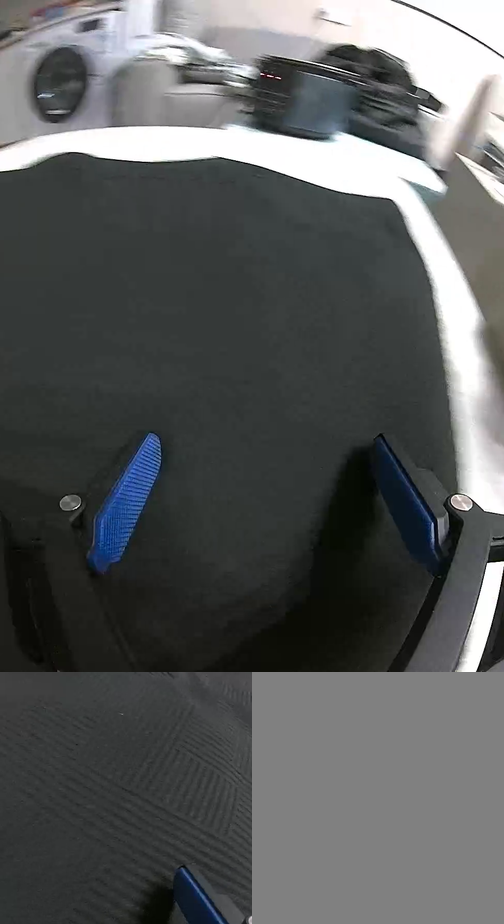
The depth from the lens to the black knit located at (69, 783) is 0.158 m.
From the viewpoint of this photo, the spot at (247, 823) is 0.183 m away.
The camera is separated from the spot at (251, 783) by 0.208 m.
